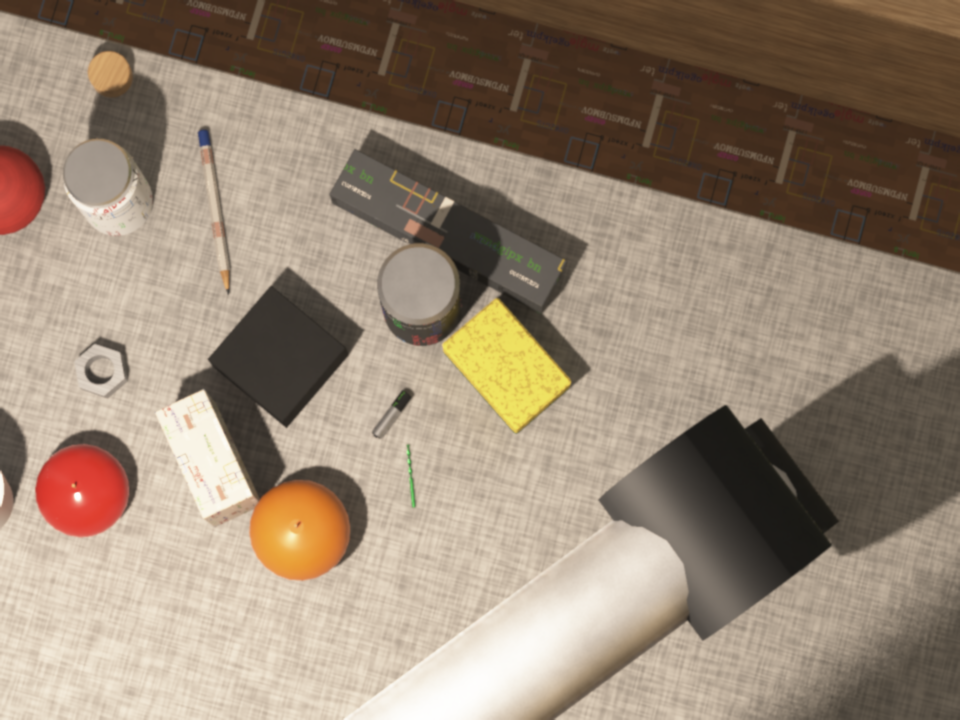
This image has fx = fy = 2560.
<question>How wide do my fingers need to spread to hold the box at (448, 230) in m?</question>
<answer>Best guess: 0.04 m.</answer>
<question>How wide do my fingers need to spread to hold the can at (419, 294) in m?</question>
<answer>Best guess: 0.07 m.</answer>
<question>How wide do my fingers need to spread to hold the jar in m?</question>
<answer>Best guess: 0.06 m.</answer>
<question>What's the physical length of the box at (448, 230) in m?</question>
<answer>Around 0.20 m long.</answer>
